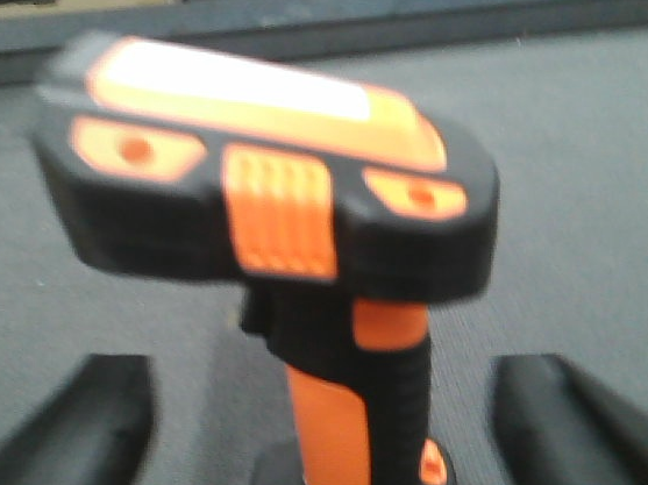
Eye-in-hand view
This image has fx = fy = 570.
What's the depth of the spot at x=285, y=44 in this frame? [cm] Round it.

64cm

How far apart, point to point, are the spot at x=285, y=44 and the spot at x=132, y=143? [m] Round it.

0.58m

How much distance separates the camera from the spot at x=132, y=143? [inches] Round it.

4in

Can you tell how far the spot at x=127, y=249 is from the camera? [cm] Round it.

11cm

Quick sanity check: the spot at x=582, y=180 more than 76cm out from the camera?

nope

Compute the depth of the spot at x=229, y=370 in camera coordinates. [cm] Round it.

28cm

